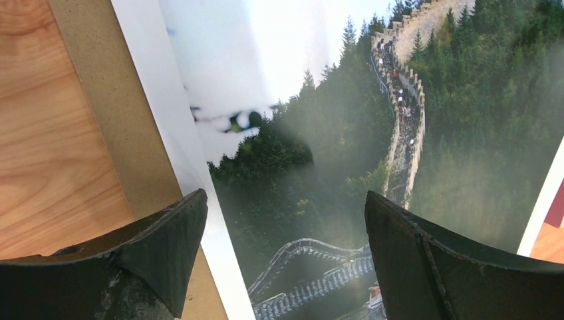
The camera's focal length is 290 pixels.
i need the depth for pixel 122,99 123 mm
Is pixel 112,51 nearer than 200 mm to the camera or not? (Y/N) Y
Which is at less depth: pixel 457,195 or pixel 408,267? Pixel 408,267
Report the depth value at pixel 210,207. 155 mm
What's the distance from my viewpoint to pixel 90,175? 130 mm
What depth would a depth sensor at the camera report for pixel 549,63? 207 mm
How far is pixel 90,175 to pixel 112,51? 56 mm
